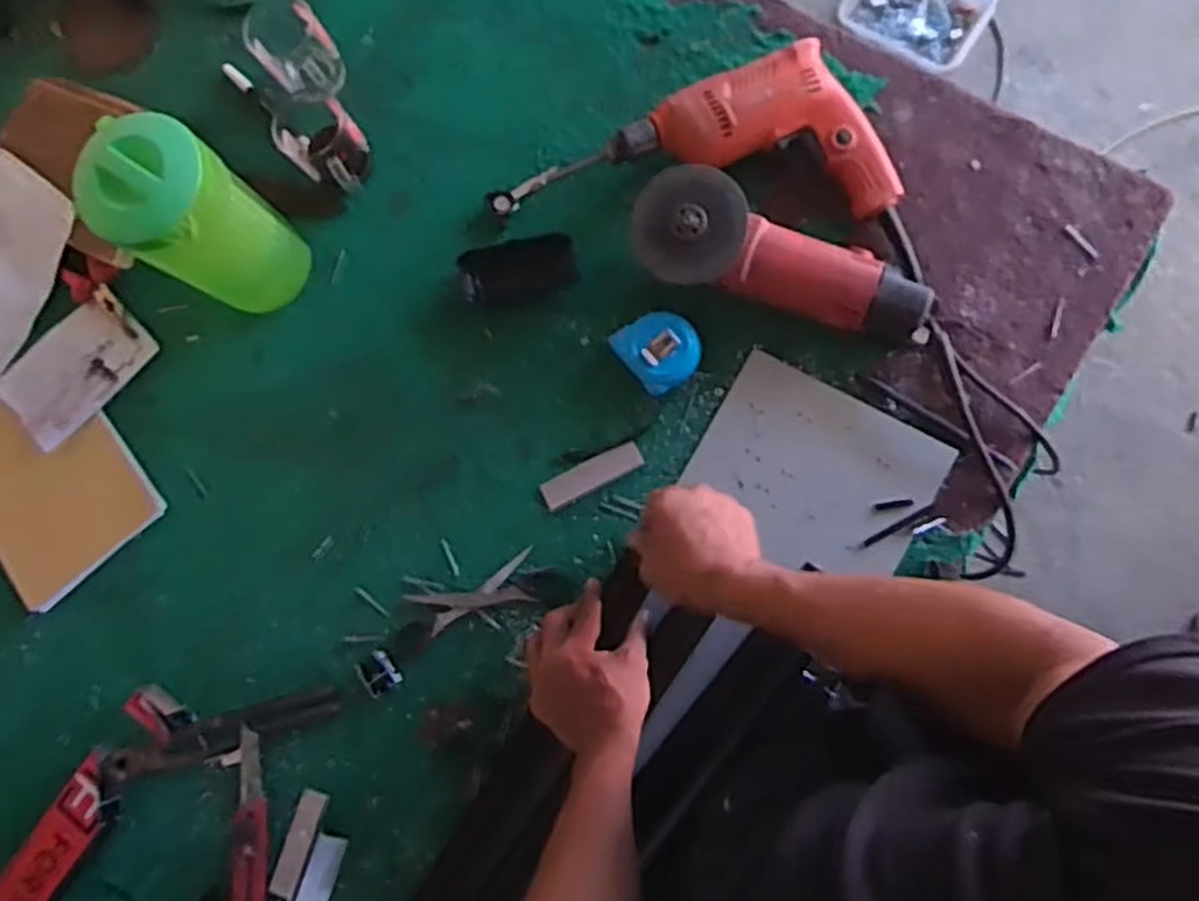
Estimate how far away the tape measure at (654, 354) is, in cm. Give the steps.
Opposite edges: (638, 318), (686, 381)
Real span ≈ 7.2 cm
Span in pixels = √((686 - 638)² + (381 - 318)²) = 79 px
Focal length ≈ 840 px
Depth = focal length × real span / span in pixels = 840 × 7.2 / 79 = 76.6 cm
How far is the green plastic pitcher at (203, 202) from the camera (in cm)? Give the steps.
Opposite edges: (82, 147), (310, 273)
Real span ≈ 22.7 cm
Span in pixels = √((310 - 82)² + (273 - 147)²) = 260 px
Depth = focal length × real span / span in pixels = 840 × 22.7 / 260 = 73.3 cm
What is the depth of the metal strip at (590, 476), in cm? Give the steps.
Opposite edges: (543, 500), (639, 450)
Real span ≈ 9.9 cm
Span in pixels = √((639 - 543)² + (500 - 450)²) = 108 px
Depth = focal length × real span / span in pixels = 840 × 9.9 / 108 = 77.0 cm
